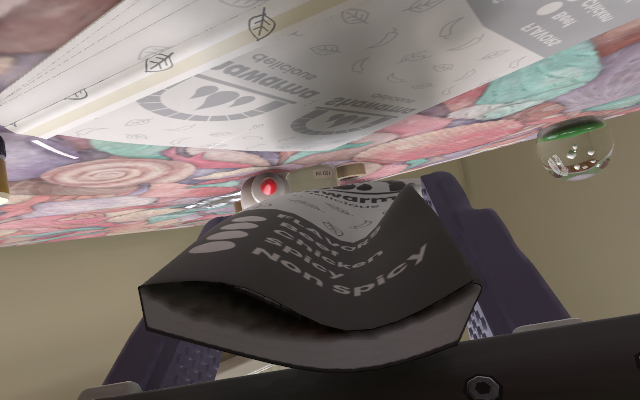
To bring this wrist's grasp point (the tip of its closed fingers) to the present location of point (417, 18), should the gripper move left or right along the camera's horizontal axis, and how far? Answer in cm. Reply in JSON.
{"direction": "right", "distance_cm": 3.0}

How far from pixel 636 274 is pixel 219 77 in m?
1.824

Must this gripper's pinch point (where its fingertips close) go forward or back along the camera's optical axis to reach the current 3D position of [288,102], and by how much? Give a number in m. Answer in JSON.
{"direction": "forward", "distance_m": 0.059}

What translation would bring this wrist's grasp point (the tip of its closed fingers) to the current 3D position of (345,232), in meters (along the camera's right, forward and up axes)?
(0.005, 0.003, -0.005)

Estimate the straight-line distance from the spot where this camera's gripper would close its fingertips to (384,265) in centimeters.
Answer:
5.7

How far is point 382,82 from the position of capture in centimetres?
20.8

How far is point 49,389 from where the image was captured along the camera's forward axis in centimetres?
67.4

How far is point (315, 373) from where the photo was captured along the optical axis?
64 mm

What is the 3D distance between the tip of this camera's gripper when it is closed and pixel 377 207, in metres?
0.056

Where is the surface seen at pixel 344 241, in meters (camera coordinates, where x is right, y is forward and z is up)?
(0.008, 0.141, -0.013)

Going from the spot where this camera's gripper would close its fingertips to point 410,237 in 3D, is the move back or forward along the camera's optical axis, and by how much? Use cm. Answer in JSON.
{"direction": "back", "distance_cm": 5.3}

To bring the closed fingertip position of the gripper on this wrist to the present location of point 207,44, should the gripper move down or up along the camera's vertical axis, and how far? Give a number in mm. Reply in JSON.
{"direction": "up", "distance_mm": 55}

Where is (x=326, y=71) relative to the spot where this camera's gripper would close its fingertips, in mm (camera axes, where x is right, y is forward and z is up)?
(-1, 29, 60)

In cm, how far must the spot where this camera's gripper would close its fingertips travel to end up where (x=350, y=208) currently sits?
4.9

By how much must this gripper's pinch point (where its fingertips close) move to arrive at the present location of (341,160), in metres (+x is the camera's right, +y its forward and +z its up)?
(0.017, 0.266, 0.045)

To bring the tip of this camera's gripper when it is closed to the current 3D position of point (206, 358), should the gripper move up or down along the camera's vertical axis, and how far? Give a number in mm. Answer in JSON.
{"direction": "down", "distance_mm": 32}

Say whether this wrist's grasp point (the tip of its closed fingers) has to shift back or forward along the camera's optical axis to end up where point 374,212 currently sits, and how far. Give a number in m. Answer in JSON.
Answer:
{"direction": "forward", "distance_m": 0.041}

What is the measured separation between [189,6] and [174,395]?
0.098 meters

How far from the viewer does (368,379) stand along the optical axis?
60 mm
